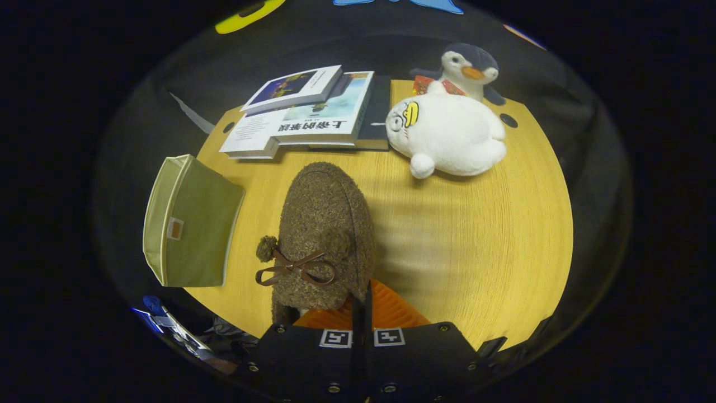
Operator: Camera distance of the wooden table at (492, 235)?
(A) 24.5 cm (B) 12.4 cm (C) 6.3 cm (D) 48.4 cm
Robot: A
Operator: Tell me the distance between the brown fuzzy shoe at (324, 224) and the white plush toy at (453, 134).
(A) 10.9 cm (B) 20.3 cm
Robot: B
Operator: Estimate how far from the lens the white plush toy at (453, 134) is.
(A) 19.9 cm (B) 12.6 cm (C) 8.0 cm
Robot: A
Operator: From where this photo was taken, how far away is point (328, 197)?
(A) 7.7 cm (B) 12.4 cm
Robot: B
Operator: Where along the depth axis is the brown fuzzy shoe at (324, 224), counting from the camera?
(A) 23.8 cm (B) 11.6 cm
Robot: B
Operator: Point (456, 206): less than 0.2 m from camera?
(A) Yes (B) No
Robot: B
